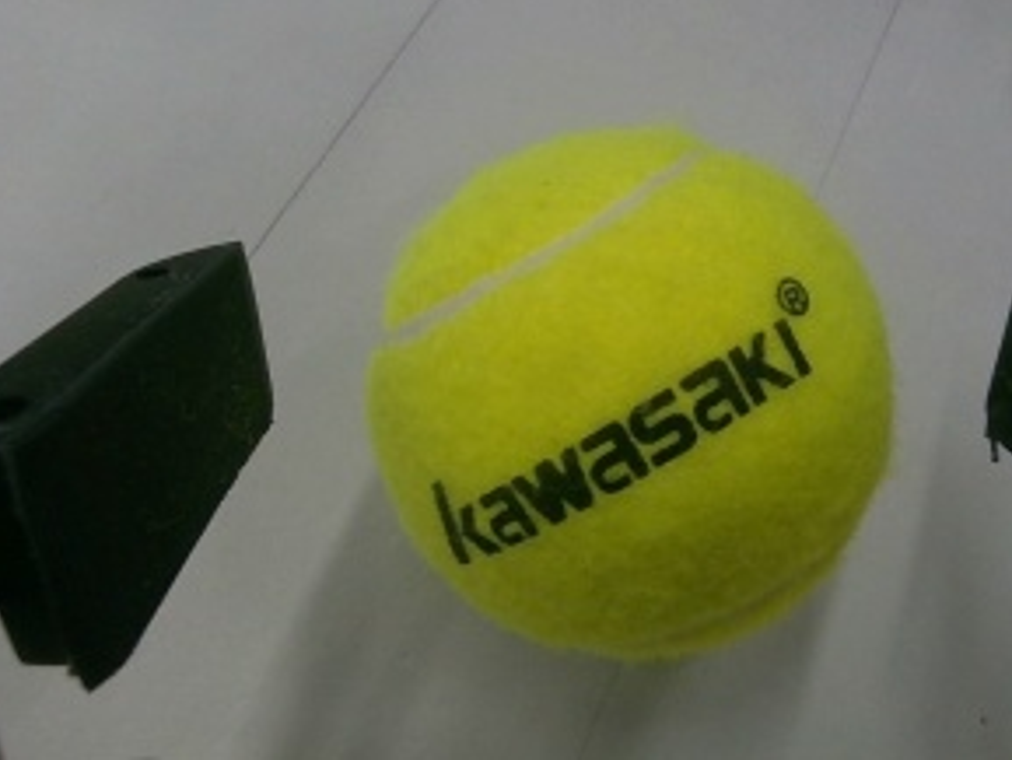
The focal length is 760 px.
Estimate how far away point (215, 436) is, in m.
0.080
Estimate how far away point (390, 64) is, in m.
0.159
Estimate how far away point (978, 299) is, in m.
0.147
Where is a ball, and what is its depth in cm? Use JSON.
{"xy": [632, 394], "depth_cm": 7.0}
